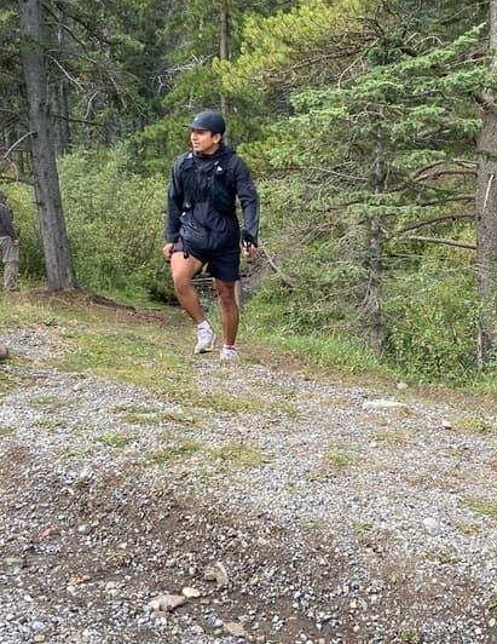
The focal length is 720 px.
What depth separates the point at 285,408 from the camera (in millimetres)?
5747

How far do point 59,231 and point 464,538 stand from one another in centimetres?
1260

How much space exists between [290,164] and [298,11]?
1.87 metres

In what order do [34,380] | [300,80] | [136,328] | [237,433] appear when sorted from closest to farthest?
[237,433] → [34,380] → [300,80] → [136,328]

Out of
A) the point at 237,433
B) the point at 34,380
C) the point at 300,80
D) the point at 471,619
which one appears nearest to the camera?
the point at 471,619

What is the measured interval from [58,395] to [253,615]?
9.65 ft

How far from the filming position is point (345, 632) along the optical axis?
301 cm

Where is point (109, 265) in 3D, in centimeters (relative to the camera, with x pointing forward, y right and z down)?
(1874, -362, -147)

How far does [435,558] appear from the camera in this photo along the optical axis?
132 inches

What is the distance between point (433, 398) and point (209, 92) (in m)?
9.71

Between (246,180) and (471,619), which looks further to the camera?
(246,180)

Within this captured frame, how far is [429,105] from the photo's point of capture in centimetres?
764

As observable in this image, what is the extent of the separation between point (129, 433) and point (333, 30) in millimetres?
5505

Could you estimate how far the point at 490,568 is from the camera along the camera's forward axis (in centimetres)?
330

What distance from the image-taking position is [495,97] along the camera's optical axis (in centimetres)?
840

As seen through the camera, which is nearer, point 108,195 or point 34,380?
point 34,380

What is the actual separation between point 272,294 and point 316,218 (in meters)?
4.57

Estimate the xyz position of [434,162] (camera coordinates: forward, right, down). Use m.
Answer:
(8.32, 2.14, -1.83)

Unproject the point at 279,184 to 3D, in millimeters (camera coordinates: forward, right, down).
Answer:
(9307, 403, -1772)

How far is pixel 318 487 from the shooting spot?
4.08 metres

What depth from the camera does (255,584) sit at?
329cm

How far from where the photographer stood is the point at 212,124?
637 cm

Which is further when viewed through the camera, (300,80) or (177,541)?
(300,80)
